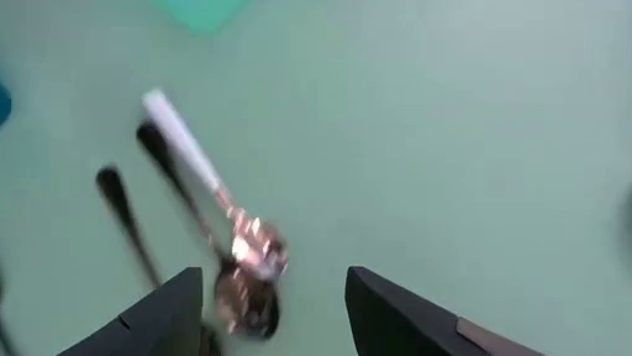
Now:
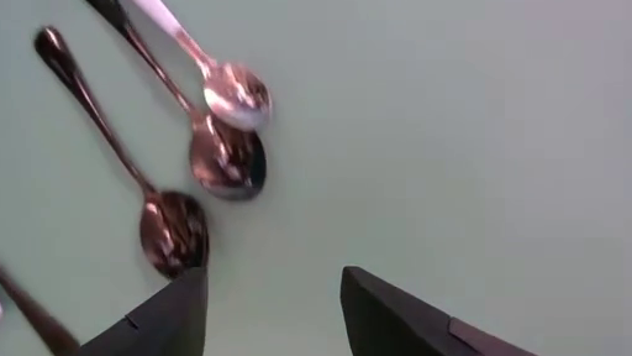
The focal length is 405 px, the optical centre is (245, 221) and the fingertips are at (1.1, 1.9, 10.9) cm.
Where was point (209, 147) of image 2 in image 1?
[233, 290]
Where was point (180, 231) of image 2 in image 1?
out of view
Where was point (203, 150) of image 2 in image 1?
[229, 292]
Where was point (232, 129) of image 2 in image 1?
[254, 278]
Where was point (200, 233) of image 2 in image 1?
out of view
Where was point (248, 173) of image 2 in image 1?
[265, 323]
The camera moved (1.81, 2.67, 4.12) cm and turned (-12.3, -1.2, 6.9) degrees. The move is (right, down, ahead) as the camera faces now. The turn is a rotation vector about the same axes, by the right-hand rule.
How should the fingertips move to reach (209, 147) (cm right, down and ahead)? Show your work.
In image 1: (233, 290)
Lens distortion: small
Corrected for the turn = (233, 290) rotated by (12.3, 1.2, -6.9) degrees = (245, 203)
Parallax in y = 203 - 147 = 56 px
Pixels from centre = 203 - 221 = -18 px
Depth = (focal length × move down - pixels from centre × move ahead) / parallax = (405 × 2.67 - (-18) × 4.12) / 56 = (1081.35 - (-74.16)) / 56 = 1155.51 / 56 = 20.6 cm
Right of the camera = (x - centre x) × depth / focal length = (209 - 245) × 20.6 / 405 = -1.8 cm
Down from the camera = (y - centre y) × depth / focal length = (147 - 221) × 20.6 / 405 = -3.8 cm
Offset = (right, down, depth) - fingertips = (-1.8, -3.8, 20.6) - (1.1, 1.9, 10.9) = (-2.9, -5.7, 9.7) cm
Between the fingers? no
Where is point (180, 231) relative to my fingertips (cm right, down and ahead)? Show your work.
In image 1: out of view, so can't triangulate
Depth by eye ≈ 20.1 cm
Right of the camera = (x - centre x) × depth / focal length = (180 - 245) × 20.1 / 405 = -3.2 cm
Down from the camera = (y - centre y) × depth / focal length = (231 - 221) × 20.1 / 405 = 0.5 cm
Offset = (right, down, depth) - fingertips = (-3.2, 0.5, 20.1) - (1.1, 1.9, 10.9) = (-4.3, -1.4, 9.2) cm
Between the fingers? no
